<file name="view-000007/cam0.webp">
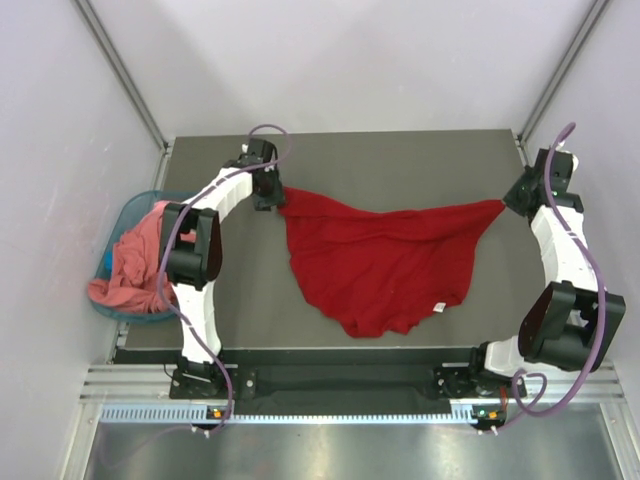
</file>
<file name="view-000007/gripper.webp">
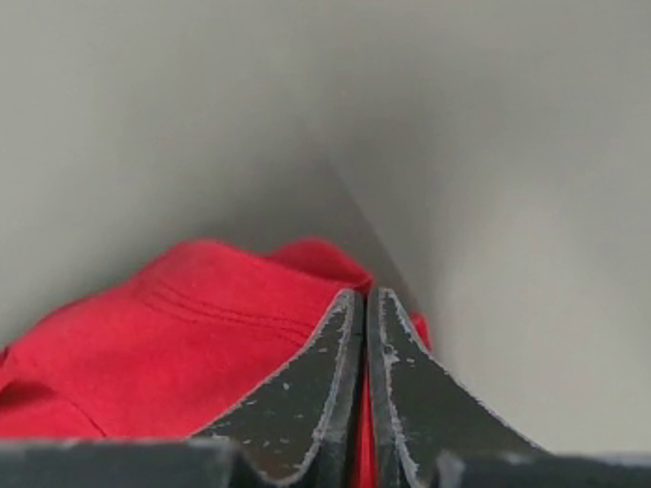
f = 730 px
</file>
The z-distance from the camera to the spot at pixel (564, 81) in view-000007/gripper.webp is 28 cm.
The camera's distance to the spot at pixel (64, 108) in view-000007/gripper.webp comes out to 35 cm.
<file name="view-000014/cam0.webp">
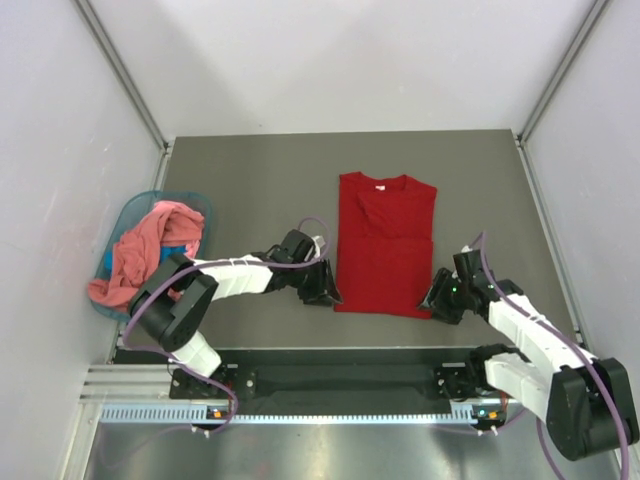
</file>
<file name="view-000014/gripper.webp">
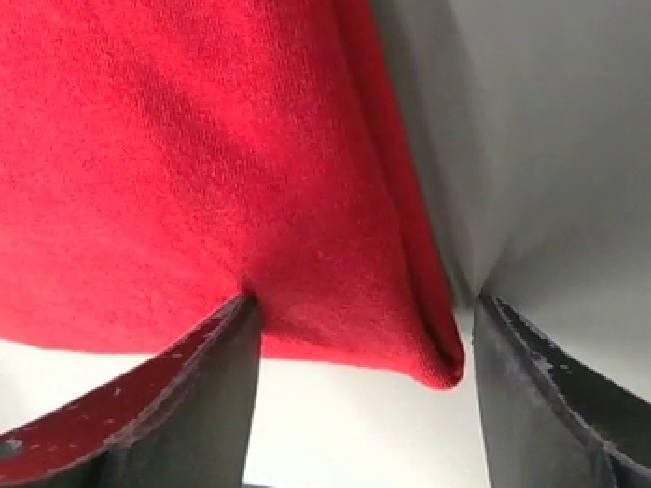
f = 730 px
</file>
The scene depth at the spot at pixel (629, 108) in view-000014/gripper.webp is 11 cm.
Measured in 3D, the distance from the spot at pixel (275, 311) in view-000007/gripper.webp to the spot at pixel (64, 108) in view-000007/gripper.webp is 14 cm.
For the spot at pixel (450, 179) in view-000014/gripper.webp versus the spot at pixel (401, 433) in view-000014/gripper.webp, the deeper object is the spot at pixel (401, 433) in view-000014/gripper.webp.
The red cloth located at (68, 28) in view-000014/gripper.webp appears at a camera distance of 12 cm.
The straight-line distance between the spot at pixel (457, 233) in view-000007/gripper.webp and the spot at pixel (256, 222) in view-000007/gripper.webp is 9 cm.
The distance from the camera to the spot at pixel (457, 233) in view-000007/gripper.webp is 30 cm.
